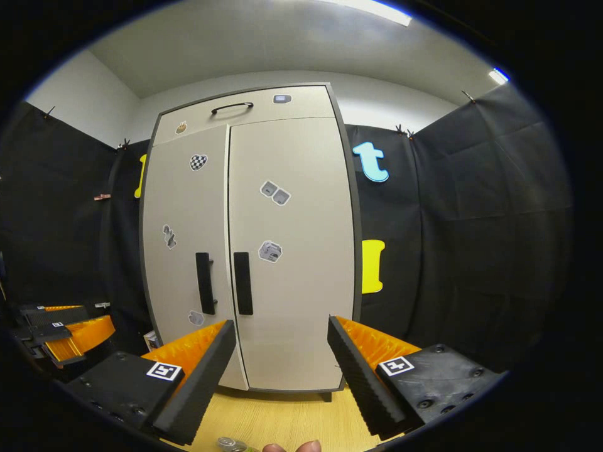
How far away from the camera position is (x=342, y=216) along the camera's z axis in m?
0.389

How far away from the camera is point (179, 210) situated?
1.291ft

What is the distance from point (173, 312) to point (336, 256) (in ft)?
1.334

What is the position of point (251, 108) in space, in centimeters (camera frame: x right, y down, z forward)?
(-11.9, -35.3, 43.6)

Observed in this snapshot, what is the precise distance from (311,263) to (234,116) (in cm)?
45.2

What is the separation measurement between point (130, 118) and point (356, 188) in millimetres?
1797

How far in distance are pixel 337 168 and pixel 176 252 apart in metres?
0.407

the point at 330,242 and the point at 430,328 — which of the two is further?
the point at 430,328

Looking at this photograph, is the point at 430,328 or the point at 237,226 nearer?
the point at 237,226

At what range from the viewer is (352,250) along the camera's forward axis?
0.383 metres

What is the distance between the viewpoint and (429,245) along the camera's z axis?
976mm

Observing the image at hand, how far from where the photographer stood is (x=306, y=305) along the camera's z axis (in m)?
0.371

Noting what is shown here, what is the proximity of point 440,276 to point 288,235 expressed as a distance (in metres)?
0.957

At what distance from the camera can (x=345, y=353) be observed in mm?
94

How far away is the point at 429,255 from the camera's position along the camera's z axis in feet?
3.169

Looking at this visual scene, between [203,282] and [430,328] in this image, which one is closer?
[203,282]

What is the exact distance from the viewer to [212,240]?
0.385 meters

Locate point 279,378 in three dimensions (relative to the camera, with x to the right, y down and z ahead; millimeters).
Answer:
(-35, 416, 353)

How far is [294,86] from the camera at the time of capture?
1.491 feet

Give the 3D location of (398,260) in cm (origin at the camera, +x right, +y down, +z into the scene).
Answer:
(54.8, 21.4, 102.2)

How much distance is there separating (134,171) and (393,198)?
59.94 inches
